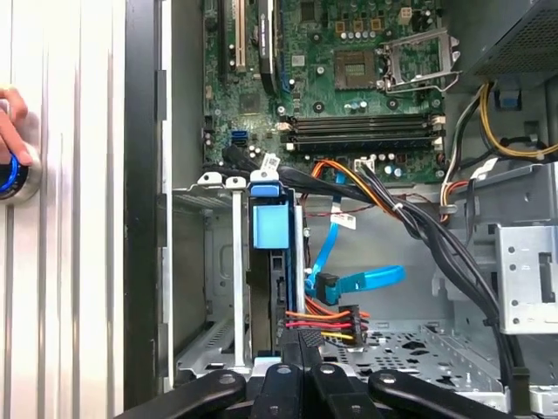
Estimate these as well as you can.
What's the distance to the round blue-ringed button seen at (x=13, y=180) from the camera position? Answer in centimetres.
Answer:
36.8 centimetres
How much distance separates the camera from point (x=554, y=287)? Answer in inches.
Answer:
7.6 inches
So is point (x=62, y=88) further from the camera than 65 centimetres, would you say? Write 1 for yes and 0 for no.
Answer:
0
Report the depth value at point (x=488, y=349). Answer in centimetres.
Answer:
28.1 centimetres
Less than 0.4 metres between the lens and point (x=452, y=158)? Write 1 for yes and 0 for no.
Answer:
1
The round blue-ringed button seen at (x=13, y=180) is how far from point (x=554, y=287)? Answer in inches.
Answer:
18.9 inches
